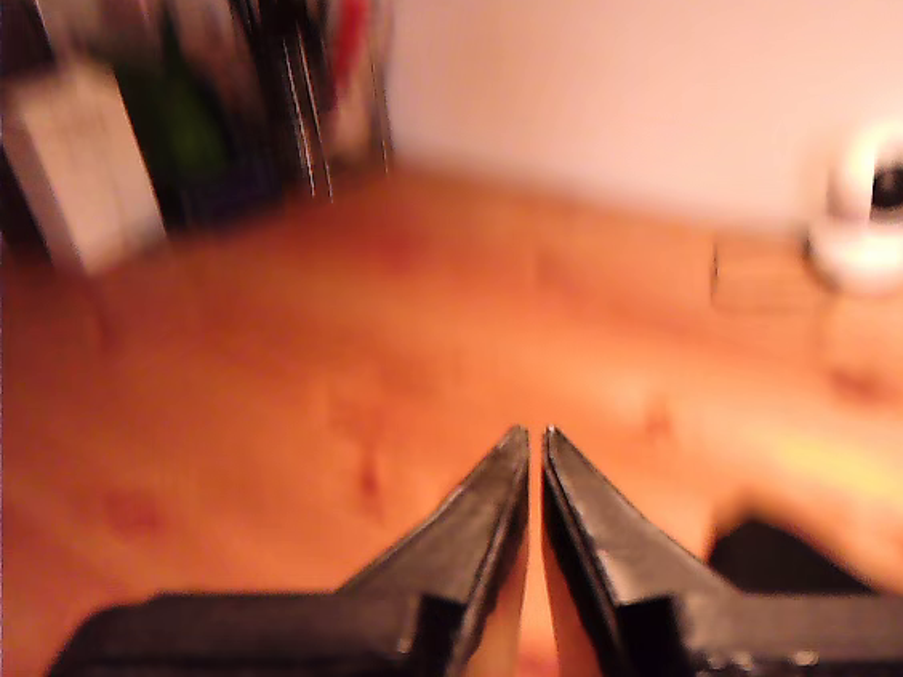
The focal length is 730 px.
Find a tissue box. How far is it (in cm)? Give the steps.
Location: (69, 140)
Opposite edges: (46, 75), (111, 263)
Apparent size = √((111 − 46)² + (263 − 75)²) = 199 px
Real size ≈ 18.1 cm
Depth = focal length × real size / apparent size = 730 × 18.1 / 199 = 66.4 cm
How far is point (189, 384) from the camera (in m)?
0.546
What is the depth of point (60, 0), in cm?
82.1
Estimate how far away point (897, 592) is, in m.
0.378
